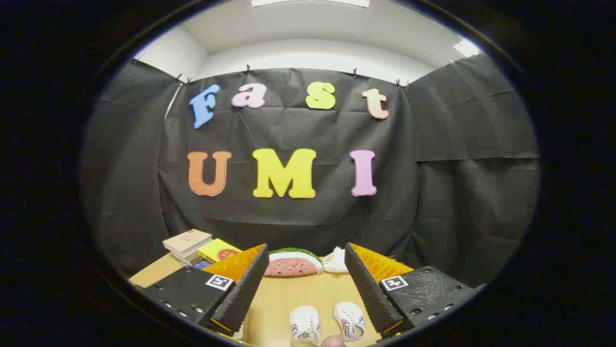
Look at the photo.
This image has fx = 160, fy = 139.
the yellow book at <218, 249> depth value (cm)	55
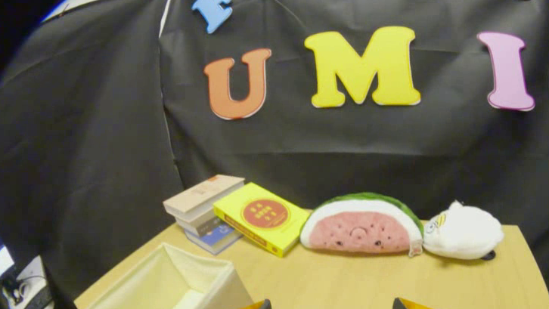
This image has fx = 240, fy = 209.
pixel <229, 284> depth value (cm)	34
